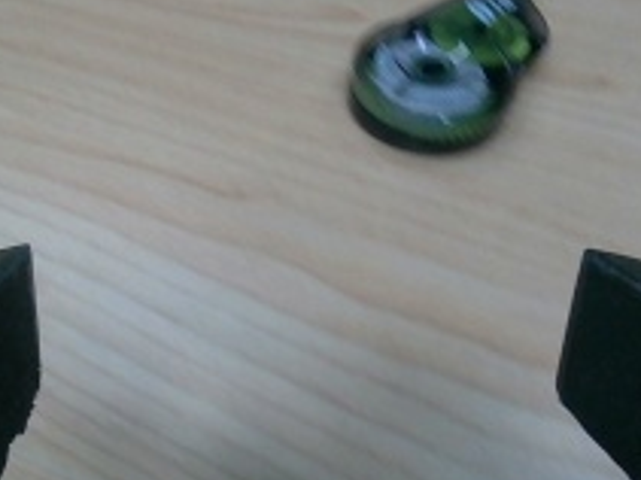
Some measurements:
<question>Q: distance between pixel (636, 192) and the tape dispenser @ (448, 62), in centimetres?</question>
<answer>6.5 centimetres</answer>
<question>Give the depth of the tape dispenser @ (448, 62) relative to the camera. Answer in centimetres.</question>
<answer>20.3 centimetres</answer>
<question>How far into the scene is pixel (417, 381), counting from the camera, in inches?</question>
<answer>6.2 inches</answer>
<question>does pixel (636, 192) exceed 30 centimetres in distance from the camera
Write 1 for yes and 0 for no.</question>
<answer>0</answer>
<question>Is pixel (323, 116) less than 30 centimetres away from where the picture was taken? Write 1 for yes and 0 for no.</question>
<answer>1</answer>
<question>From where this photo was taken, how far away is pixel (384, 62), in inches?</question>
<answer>8.0 inches</answer>
